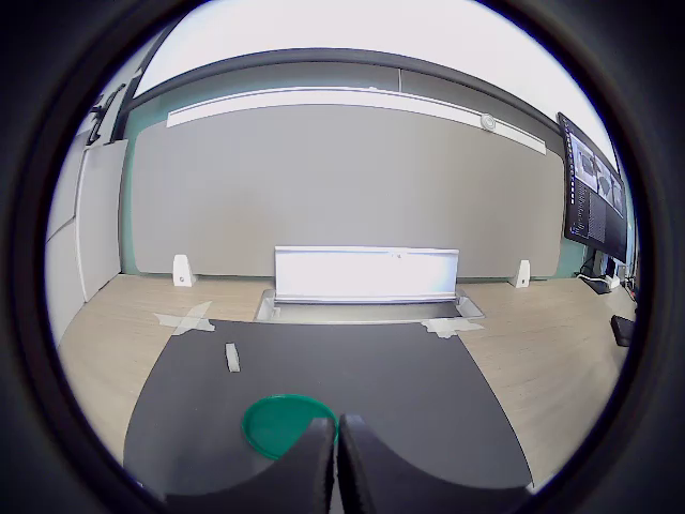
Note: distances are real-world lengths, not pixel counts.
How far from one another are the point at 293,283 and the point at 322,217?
11.6cm

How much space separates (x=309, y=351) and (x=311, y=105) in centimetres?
36.6

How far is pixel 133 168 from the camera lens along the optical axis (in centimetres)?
40.8

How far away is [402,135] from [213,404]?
46.4 cm

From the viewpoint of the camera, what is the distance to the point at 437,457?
0.617ft

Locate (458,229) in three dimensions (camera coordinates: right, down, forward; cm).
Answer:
(20.1, -6.4, 50.7)

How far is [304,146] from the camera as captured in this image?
441 millimetres

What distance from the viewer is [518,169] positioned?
1.545 feet

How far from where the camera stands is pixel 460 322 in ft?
1.37

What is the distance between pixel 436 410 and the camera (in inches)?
9.89

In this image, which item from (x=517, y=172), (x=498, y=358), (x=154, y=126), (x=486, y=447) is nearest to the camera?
(x=486, y=447)

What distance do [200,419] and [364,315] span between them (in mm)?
329

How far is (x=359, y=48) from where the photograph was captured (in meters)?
0.40

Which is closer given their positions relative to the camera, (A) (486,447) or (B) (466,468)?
(B) (466,468)

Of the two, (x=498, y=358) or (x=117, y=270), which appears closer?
(x=498, y=358)

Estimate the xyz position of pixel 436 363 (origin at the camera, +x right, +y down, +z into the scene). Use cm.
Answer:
(10.6, 11.5, 32.6)

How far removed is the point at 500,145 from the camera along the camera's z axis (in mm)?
453

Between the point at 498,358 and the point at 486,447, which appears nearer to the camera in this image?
the point at 486,447

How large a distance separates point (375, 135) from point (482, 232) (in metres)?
0.26

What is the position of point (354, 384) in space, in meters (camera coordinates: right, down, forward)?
(0.010, 0.124, 0.294)

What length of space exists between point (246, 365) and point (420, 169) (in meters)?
0.39

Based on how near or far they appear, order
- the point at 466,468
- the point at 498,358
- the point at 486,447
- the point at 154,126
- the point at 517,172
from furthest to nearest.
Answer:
the point at 517,172 → the point at 154,126 → the point at 498,358 → the point at 486,447 → the point at 466,468

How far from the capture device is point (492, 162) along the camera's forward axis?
46.5 centimetres
